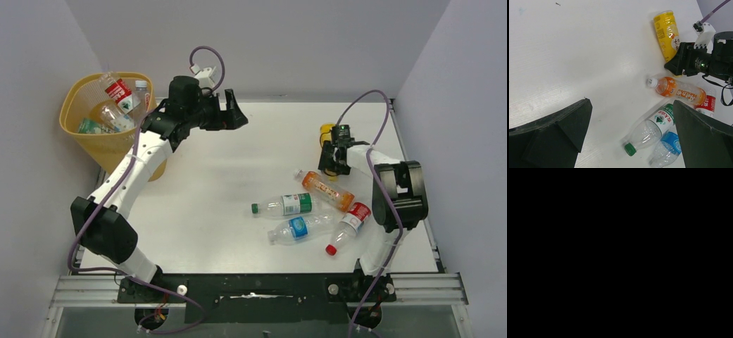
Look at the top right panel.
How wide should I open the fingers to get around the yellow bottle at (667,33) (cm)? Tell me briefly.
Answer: Approximately 6.8 cm.
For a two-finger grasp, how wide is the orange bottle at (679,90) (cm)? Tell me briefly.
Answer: Just about 5.4 cm.
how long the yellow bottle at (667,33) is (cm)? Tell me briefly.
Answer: Around 14.0 cm long.
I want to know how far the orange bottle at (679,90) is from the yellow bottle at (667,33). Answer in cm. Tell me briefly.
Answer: Just about 18.2 cm.
